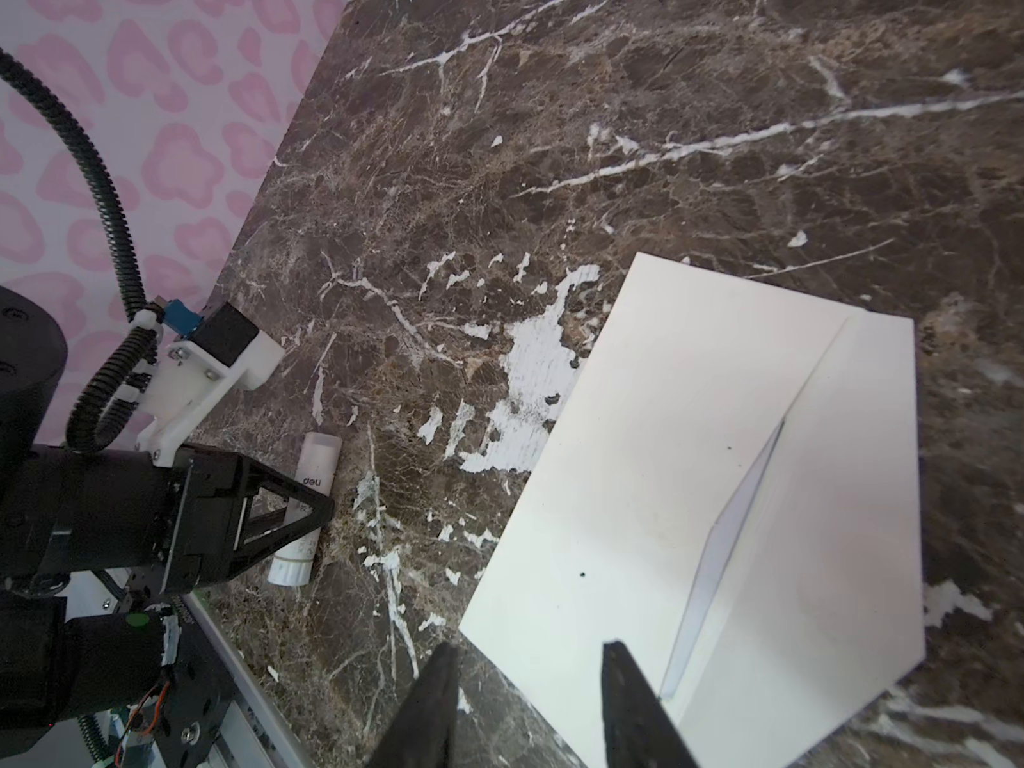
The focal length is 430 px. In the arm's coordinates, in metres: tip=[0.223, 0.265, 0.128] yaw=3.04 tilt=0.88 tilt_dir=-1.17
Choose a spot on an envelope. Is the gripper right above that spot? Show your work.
Envelope: pixel (711, 534)
Going straight down, the gripper lands at: (657, 571)
Offset right in the picture ≈ 0.025 m
Offset up in the picture ≈ 0.016 m
Picture right, in the arm's axes = (cos(yaw), sin(yaw)) = (cos(3.04), sin(3.04)) = (-0.995, 0.101)
Picture up, in the arm's axes = (-sin(yaw), cos(yaw)) = (-0.101, -0.995)
Move = offset right × picture right + offset up × picture up = 0.025 × (-0.995, 0.101) + 0.016 × (-0.101, -0.995) = (-0.026, -0.013) m
Goal = tip + move = (0.223, 0.265) + (-0.026, -0.013) = (0.197, 0.252) m
Length of the move = √((-0.026)² + (-0.013)²) = 0.029 m
Lined up (within 0.02 m)? 0.029 ≥ 0.02, so no
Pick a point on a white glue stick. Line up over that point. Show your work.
White glue stick: pixel (319, 454)
Going straight down, the gripper lands at: (657, 571)
Offset right in the picture ≈ -0.242 m
Offset up in the picture ≈ 0.065 m
Picture right, in the arm's axes = (cos(yaw), sin(yaw)) = (cos(3.04), sin(3.04)) = (-0.995, 0.101)
Picture up, in the arm's axes = (-sin(yaw), cos(yaw)) = (-0.101, -0.995)
Move = offset right × picture right + offset up × picture up = -0.242 × (-0.995, 0.101) + 0.065 × (-0.101, -0.995) = (0.234, -0.089) m
Goal = tip + move = (0.223, 0.265) + (0.234, -0.089) = (0.457, 0.176) m
Length of the move = √(0.234² + (-0.089)²) = 0.250 m
Lined up already (within 0.02 m)? 0.250 ≥ 0.02, so no
